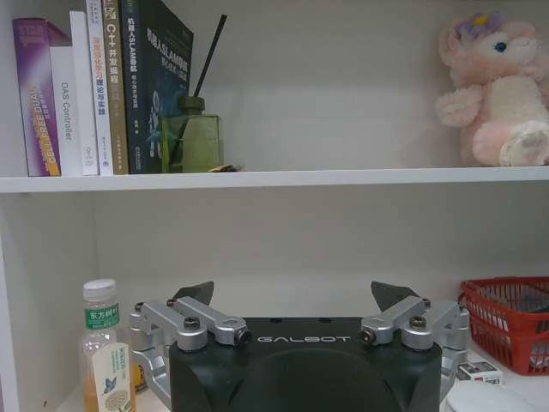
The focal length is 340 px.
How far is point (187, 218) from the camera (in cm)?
65.5
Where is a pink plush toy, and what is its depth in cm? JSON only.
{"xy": [492, 55], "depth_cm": 55.4}
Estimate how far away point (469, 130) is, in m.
0.578
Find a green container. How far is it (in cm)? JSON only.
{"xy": [191, 135], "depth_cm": 51.6}
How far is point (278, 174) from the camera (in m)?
0.419
